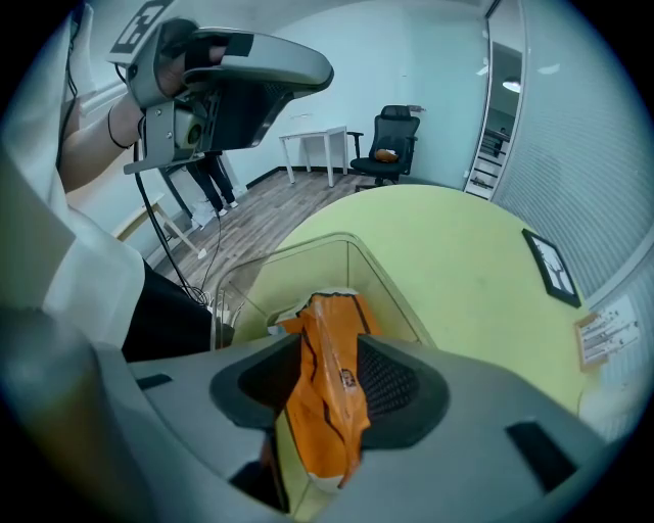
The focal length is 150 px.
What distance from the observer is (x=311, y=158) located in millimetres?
2418

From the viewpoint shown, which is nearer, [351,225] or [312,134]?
[351,225]

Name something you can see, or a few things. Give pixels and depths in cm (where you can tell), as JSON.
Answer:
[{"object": "box", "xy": [306, 259], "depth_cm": 15.0}, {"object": "orange tissue pack", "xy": [330, 409]}]

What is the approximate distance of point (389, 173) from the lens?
4.028 feet

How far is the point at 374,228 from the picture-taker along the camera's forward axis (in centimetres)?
30.3

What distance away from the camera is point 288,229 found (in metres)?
1.563

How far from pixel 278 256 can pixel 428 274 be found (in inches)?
8.91

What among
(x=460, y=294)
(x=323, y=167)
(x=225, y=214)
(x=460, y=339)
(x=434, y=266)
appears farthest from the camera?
(x=323, y=167)

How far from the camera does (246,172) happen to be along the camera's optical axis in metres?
2.331

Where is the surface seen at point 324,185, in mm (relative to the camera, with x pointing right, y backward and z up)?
(-47, -2139, 1099)

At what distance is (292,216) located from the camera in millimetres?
1709

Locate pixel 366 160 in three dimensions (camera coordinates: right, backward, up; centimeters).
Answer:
(40.5, -141.4, 103.1)

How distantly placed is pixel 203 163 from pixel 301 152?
1.609 meters

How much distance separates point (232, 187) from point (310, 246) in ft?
9.670

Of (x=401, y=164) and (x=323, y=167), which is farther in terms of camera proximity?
(x=323, y=167)

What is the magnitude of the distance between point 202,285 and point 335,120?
2601 mm

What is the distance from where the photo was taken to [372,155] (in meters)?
1.525

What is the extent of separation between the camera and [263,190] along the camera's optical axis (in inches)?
91.50
